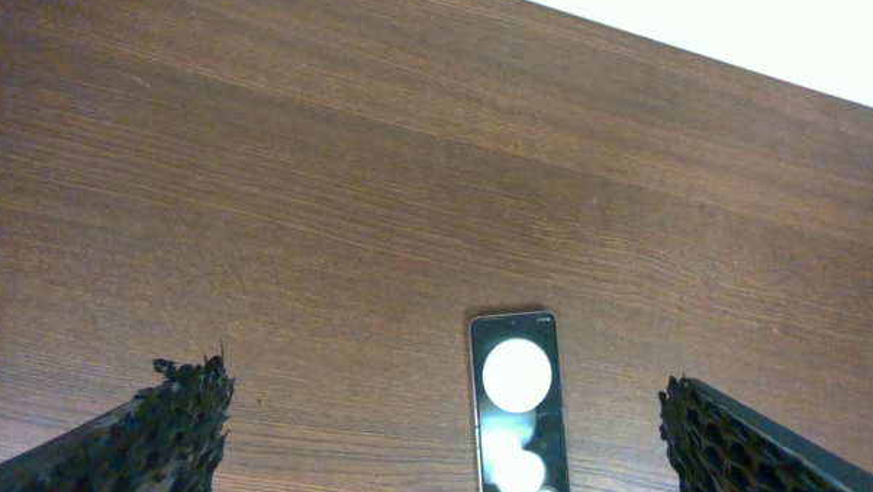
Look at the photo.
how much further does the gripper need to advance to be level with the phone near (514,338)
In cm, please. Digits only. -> 22.9
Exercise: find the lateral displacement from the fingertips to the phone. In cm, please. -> right: 4.7
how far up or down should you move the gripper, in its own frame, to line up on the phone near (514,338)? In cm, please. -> down: 16.8
